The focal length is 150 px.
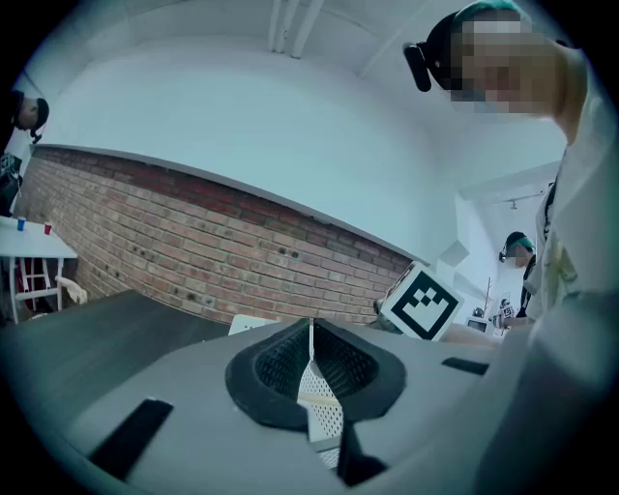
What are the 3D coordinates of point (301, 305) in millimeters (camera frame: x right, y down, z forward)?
(-55, 332, 771)

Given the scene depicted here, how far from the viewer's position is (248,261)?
69.6 cm

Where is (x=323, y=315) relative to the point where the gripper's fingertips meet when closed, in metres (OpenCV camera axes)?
(0.064, 0.357, 0.700)

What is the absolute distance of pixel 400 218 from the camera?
0.897 m

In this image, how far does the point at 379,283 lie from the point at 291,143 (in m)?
1.045

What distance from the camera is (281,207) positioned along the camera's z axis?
769 millimetres

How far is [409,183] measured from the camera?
969 mm

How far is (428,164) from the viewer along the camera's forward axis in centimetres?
113.4

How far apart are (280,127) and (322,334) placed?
0.919m

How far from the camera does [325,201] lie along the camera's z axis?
2.331ft

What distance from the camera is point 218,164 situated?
54.4cm

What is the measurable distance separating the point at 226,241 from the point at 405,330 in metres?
0.760

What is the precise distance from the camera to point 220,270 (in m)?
0.646

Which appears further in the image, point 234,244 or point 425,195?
point 425,195

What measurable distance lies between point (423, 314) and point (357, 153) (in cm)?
97.5

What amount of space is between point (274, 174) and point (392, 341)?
72.0cm

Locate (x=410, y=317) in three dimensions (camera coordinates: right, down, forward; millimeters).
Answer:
(94, 68, 115)

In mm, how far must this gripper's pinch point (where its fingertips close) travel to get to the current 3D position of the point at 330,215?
646

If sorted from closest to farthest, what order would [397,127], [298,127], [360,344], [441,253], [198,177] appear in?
[360,344] → [198,177] → [298,127] → [441,253] → [397,127]

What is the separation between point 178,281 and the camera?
0.566m

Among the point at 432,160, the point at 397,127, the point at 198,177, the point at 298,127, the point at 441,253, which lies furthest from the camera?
the point at 432,160

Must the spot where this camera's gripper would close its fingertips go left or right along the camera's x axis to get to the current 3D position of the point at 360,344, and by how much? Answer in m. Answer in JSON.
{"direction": "right", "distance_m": 0.017}

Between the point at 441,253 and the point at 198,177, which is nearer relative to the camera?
the point at 198,177

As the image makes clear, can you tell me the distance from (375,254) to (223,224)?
3.133 ft

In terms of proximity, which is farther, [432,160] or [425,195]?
[432,160]

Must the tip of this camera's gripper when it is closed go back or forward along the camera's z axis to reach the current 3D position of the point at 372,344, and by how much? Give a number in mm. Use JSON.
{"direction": "back", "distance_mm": 47}

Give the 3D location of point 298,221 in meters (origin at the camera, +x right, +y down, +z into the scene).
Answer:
(-0.071, -0.135, 0.796)
